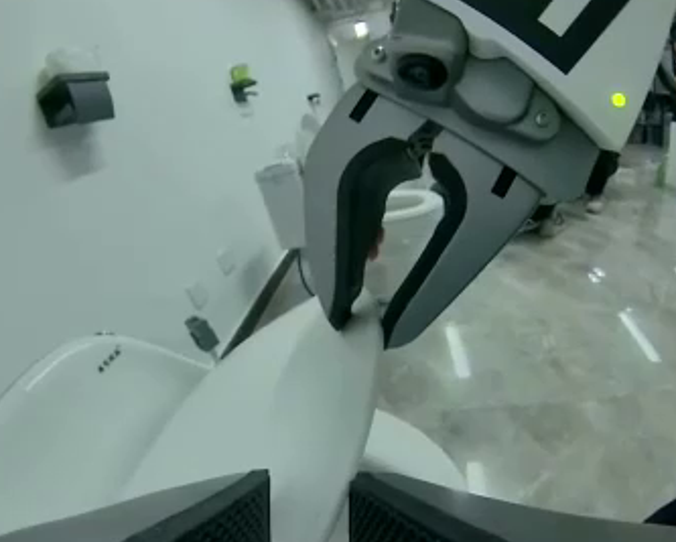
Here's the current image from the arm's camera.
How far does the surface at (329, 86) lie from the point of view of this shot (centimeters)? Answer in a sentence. The z-distance from the camera to the surface at (329, 86) is 415.6 cm.
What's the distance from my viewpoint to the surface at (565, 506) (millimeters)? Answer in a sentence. The surface at (565, 506) lies at roughly 497 mm from the camera.
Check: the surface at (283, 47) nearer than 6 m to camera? Yes
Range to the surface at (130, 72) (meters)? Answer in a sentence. In camera coordinates, the surface at (130, 72) has a depth of 0.839 m.
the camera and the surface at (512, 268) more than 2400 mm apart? No
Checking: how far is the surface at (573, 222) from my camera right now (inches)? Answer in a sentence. Looking through the camera, the surface at (573, 222) is about 70.9 in away.
